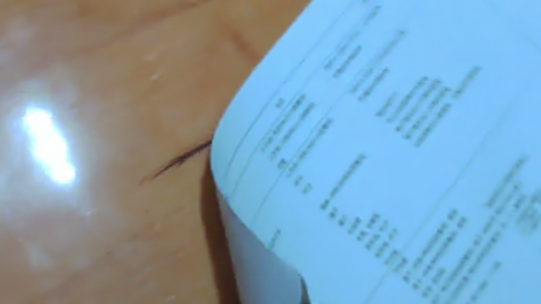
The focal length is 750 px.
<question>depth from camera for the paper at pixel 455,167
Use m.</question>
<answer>That's 0.342 m.</answer>
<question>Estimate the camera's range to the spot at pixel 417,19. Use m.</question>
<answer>The spot at pixel 417,19 sits about 0.350 m away.</answer>
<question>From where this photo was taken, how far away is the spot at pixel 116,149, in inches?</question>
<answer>Around 12.0 in.</answer>
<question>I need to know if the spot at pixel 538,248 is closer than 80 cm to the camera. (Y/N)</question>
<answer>Y</answer>
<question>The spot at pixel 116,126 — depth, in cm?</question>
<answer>It's roughly 30.6 cm from the lens.</answer>
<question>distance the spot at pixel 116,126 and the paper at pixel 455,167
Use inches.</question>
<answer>About 5.9 in, straight-line.</answer>
